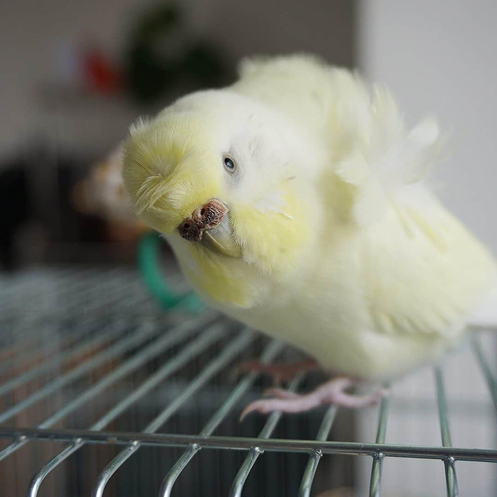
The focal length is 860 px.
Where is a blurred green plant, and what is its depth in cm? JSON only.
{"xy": [169, 56], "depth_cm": 148.3}
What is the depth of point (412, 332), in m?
0.51
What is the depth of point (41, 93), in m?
1.61
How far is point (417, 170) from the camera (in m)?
0.49
